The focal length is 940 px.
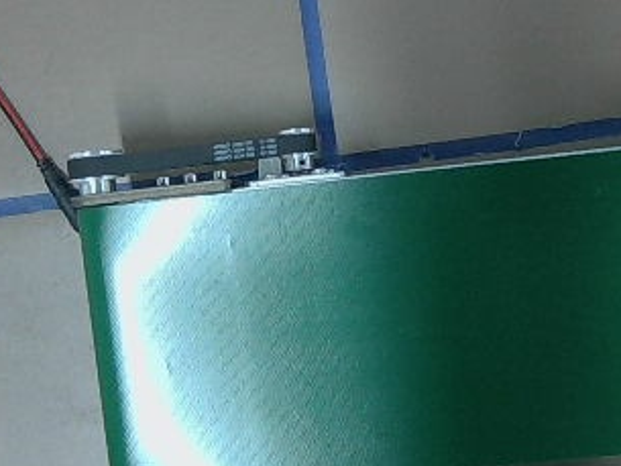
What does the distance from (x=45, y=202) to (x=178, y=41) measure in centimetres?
11.9

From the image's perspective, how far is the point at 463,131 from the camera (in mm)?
524

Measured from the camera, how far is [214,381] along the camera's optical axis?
0.465m

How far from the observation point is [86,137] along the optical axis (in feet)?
1.771

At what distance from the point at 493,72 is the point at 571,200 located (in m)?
0.108

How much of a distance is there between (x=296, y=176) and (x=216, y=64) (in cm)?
10.3

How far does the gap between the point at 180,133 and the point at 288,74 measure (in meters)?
0.070

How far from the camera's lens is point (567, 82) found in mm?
518

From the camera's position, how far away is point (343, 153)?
529 mm

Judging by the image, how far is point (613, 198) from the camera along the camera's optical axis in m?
0.443

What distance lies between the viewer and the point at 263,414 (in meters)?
0.464

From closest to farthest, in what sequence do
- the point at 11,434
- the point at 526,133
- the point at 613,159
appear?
the point at 613,159
the point at 526,133
the point at 11,434

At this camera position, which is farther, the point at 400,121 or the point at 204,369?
the point at 400,121

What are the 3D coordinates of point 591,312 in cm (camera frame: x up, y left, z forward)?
(-3.8, -13.4, 44.8)

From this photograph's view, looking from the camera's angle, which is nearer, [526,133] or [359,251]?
[359,251]

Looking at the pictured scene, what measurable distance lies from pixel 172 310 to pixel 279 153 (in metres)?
0.096

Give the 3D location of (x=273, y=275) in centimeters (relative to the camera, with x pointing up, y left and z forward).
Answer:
(-2.1, 1.8, 45.9)

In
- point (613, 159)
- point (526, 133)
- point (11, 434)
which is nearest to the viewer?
point (613, 159)

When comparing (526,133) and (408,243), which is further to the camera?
(526,133)

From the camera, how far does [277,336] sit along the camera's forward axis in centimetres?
46.1

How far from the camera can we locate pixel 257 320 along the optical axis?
1.514ft

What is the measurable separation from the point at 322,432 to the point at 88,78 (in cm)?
23.9

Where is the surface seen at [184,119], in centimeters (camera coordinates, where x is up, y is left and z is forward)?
(6.5, 7.1, 53.5)
